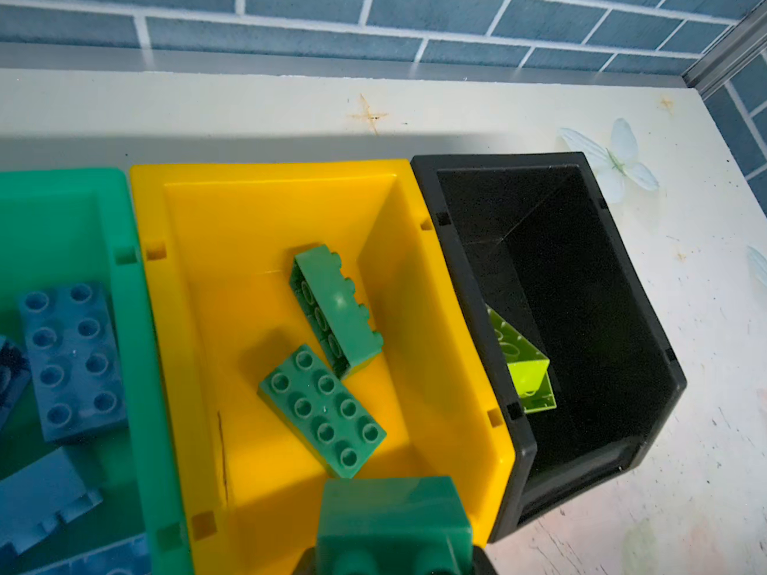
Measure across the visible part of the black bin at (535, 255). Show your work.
Real size ≈ 18.3 cm
Edges: (524, 155), (593, 485)
Size in pixels = √((593 − 524)² + (485 − 155)²) = 337 px
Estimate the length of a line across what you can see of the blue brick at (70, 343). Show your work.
Real size ≈ 6.4 cm
Edges: (60, 286), (87, 436)
Size in pixels = √((87 − 60)² + (436 − 286)²) = 152 px
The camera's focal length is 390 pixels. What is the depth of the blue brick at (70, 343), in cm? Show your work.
Distance from the camera = focal length × real size ÷ size in pixels = 390 × 6.4 ÷ 152 = 16.4 cm
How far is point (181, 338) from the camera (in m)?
0.13
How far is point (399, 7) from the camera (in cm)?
30.6
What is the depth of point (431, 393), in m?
0.20
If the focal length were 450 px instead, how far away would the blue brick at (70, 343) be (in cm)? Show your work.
Distance from the camera = focal length × real size ÷ size in pixels = 450 × 6.4 ÷ 152 = 18.9 cm
